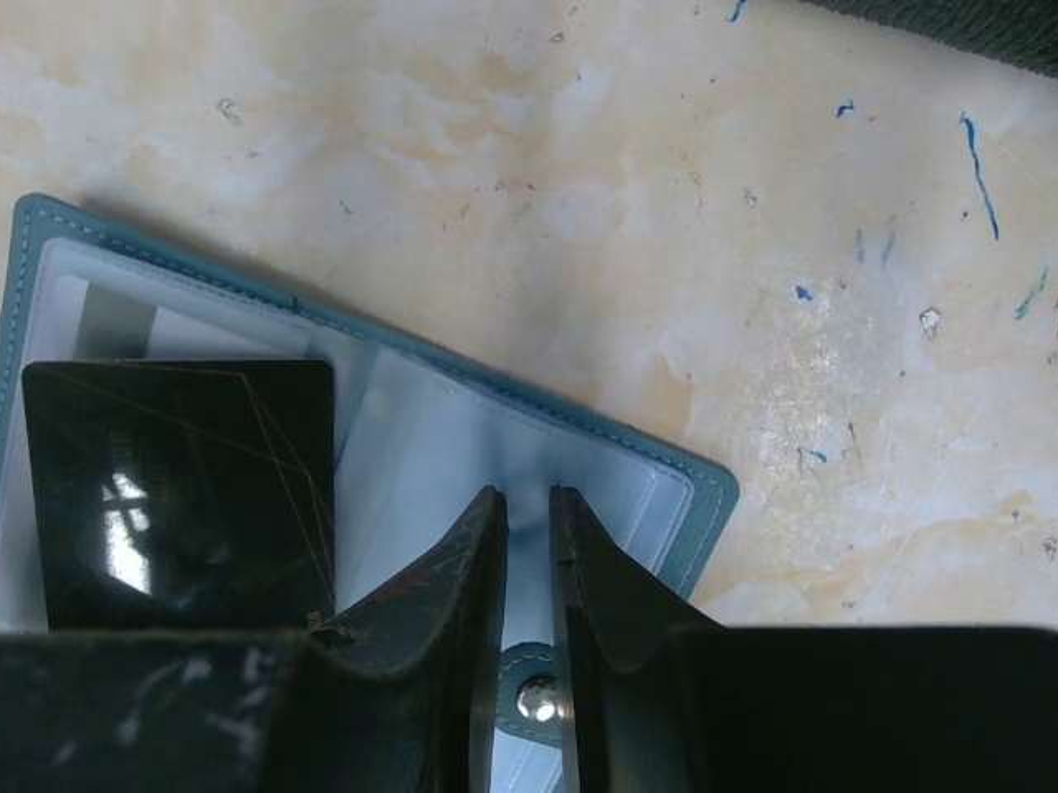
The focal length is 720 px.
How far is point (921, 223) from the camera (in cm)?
13.9
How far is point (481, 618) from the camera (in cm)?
9.5
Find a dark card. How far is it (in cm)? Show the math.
Location: (181, 446)
Edge pixels: (35, 494), (331, 494)
Apparent size = 331 - 35 = 296 px
Real size ≈ 5.5 cm
Depth = focal length × real size / apparent size = 720 × 5.5 / 296 = 13.4 cm
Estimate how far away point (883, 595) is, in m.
0.156
